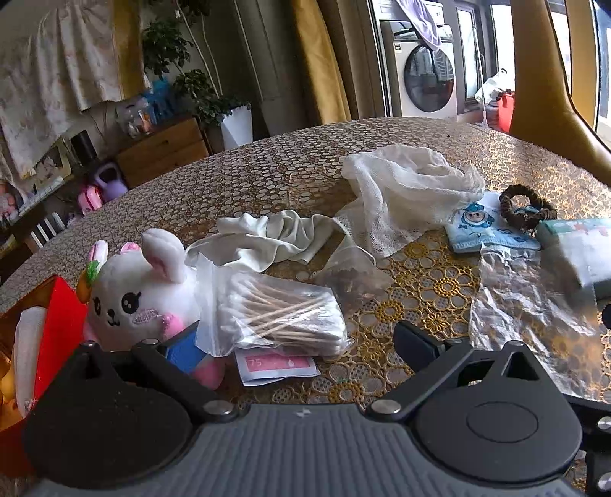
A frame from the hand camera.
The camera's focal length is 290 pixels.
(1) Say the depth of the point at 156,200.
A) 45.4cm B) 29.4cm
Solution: A
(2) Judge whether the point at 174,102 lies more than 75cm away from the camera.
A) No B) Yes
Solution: B
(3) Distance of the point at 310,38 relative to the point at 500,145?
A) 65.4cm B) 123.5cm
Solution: B
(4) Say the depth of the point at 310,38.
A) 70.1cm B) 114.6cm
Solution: B
